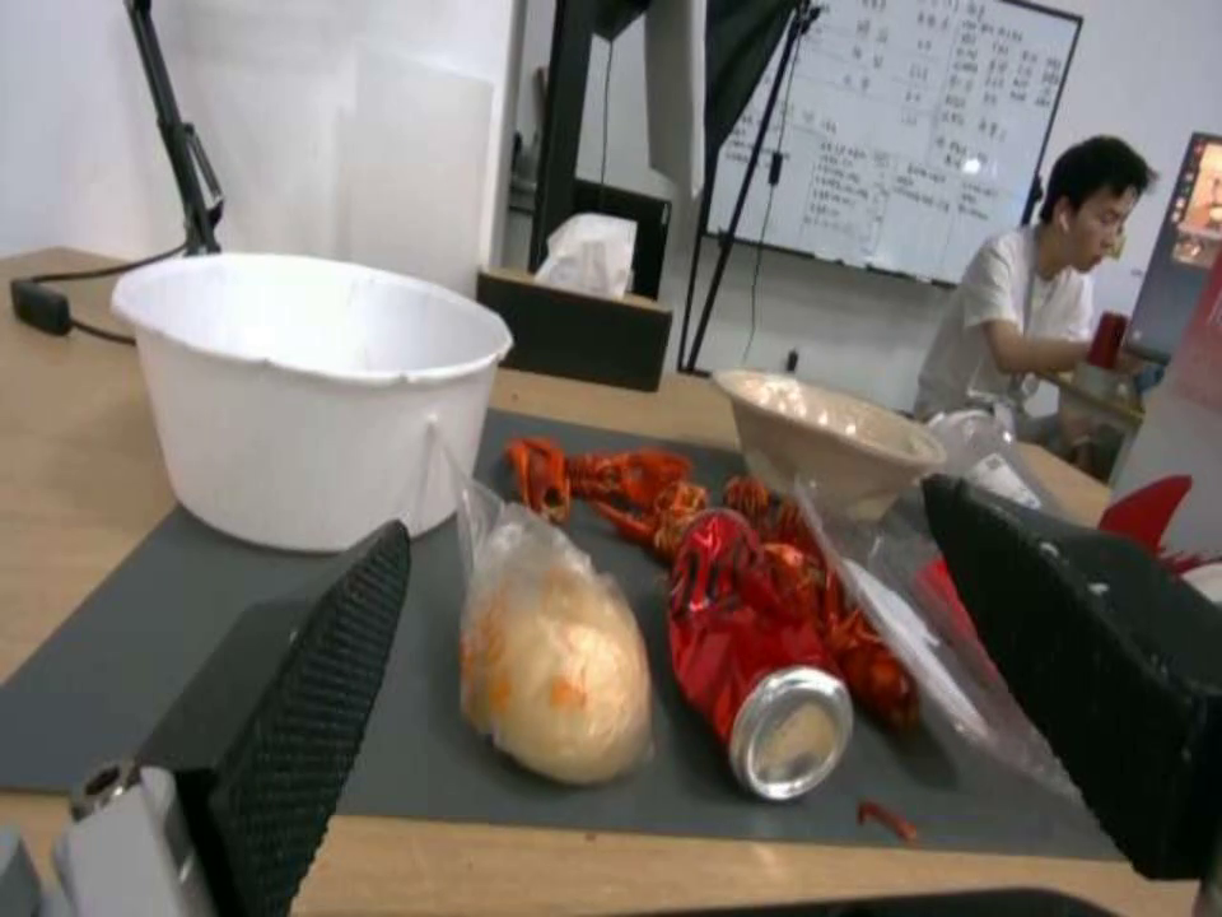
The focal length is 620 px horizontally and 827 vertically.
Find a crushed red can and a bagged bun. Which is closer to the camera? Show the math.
Crushed red can: at (750, 665), depth ≈ 28.6 cm
Bagged bun: at (555, 653), depth ≈ 25.8 cm
Depths: 25.8 < 28.6
Closer to the camera: bagged bun
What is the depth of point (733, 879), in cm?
24.9
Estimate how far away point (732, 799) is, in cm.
28.0
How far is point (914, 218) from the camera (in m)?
2.415
